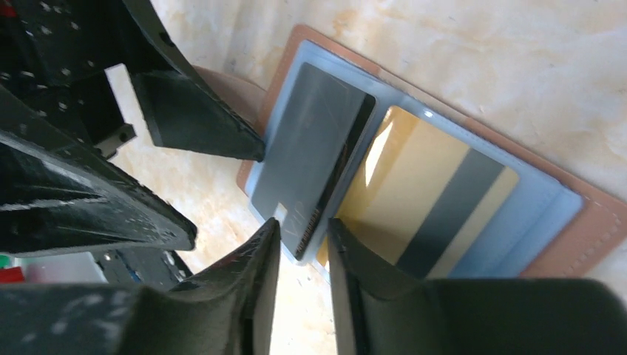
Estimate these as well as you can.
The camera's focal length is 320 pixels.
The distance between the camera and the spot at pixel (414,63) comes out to 13 centimetres.
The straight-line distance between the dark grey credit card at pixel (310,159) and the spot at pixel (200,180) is 12 centimetres.
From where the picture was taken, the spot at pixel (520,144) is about 11 centimetres away.
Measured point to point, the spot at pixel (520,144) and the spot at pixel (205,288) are 11 centimetres apart.
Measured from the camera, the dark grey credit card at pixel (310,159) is 16 centimetres away.
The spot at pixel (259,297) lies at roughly 8 centimetres from the camera.
